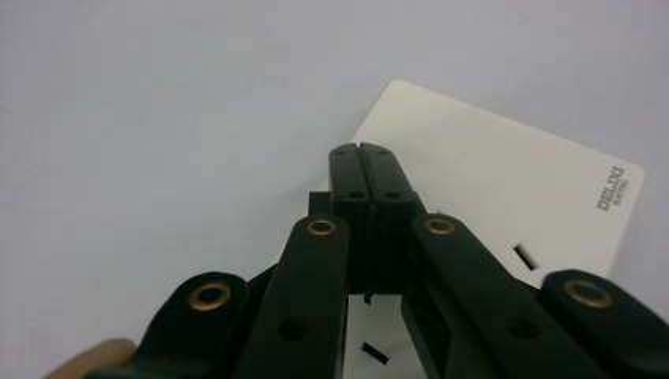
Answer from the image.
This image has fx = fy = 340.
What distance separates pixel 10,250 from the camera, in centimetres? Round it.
~17 cm
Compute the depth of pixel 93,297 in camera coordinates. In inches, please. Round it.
~6 in
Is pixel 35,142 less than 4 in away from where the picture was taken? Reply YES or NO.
NO
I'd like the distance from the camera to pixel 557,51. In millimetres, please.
~149 mm
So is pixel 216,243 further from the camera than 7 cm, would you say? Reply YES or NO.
YES
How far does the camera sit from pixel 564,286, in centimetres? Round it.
~6 cm
